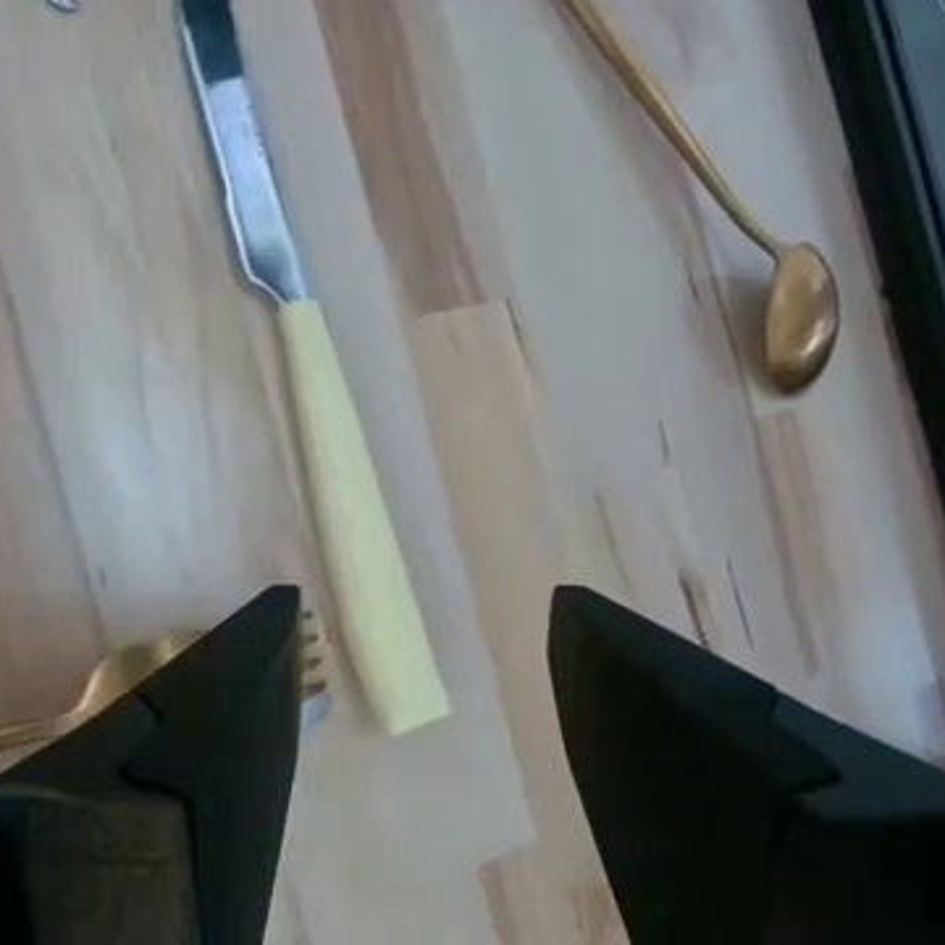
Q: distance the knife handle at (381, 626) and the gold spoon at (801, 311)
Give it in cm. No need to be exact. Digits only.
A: 19
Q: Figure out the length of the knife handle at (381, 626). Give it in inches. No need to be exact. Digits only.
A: 5
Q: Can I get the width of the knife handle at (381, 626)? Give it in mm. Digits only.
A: 19
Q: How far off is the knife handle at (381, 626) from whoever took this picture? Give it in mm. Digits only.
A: 221
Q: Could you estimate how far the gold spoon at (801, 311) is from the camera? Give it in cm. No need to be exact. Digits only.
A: 29
